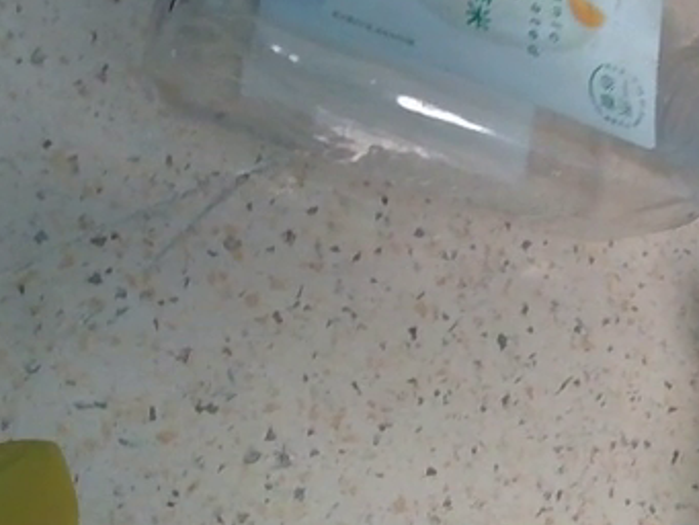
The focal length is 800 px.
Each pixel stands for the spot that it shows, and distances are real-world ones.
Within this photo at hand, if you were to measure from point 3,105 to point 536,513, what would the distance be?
0.17m

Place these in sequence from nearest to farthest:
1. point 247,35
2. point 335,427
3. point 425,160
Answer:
point 247,35
point 425,160
point 335,427

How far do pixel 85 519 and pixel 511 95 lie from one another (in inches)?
4.94

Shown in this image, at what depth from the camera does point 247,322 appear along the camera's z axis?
194 millimetres

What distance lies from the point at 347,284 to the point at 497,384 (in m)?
0.05

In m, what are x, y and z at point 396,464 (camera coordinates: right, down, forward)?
(0.012, 0.050, 0.206)

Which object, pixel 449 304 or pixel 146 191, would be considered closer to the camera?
pixel 146 191

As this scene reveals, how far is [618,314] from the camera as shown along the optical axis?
238mm

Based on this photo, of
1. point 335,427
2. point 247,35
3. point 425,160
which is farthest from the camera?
point 335,427

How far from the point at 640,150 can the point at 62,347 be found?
0.13 meters

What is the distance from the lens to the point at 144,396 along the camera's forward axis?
18.4 centimetres

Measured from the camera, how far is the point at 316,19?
0.492 feet

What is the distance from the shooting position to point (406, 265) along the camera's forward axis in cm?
21.1

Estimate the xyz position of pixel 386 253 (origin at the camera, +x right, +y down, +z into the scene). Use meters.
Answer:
(0.010, -0.003, 0.209)

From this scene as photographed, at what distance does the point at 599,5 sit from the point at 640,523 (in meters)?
0.15

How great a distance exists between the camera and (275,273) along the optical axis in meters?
0.20

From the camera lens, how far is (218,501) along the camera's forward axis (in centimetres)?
18.8

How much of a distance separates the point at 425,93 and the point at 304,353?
0.07 meters

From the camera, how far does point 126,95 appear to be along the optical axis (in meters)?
0.19

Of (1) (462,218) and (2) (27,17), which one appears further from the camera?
(1) (462,218)

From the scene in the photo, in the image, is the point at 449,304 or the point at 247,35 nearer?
the point at 247,35

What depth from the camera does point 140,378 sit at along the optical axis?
18.4cm

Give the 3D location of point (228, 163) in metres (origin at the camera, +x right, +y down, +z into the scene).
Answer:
(-0.028, -0.024, 0.195)
